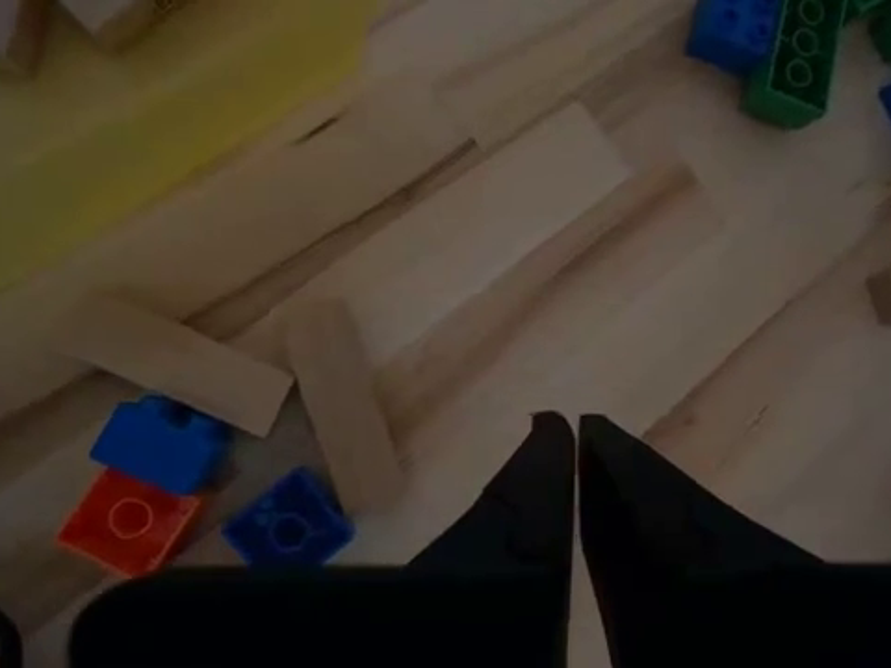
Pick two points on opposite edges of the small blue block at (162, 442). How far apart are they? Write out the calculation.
Physical size ≈ 2.8 cm
Edge pixels: (146, 481), (179, 404)
Apparent size = √((179 − 146)² + (481 − 404)²) = 84 px
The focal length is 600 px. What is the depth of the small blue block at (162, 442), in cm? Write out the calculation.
Distance from the camera = focal length × physical size ÷ apparent size = 600 × 2.8 ÷ 84 = 20.0 cm
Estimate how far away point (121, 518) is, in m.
0.196
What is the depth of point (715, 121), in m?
0.284
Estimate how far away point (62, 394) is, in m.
0.214
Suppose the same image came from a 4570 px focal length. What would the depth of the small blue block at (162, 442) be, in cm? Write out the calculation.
Distance from the camera = focal length × physical size ÷ apparent size = 4570 × 2.8 ÷ 84 = 152.3 cm
